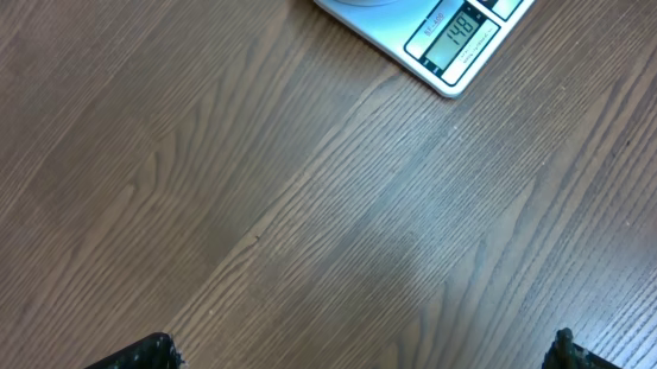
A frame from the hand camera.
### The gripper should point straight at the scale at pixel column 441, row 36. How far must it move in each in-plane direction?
That's 6.8 cm to the right and 6.5 cm up.

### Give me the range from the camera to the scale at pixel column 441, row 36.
I'd say 32.9 cm.

